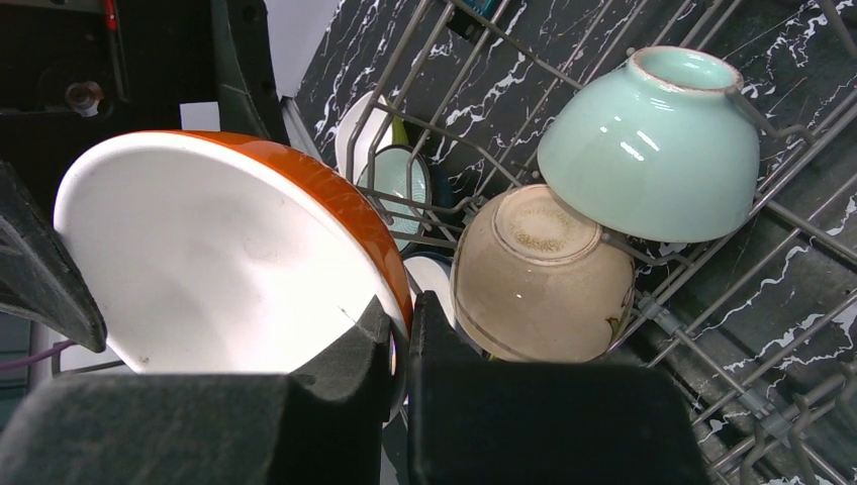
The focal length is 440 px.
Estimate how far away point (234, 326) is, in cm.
17.0
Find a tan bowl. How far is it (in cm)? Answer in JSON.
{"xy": [543, 280], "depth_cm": 22.5}
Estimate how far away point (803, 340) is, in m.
0.231
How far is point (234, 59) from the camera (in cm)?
19.1
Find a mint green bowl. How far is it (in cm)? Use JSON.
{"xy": [650, 143], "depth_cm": 20.8}
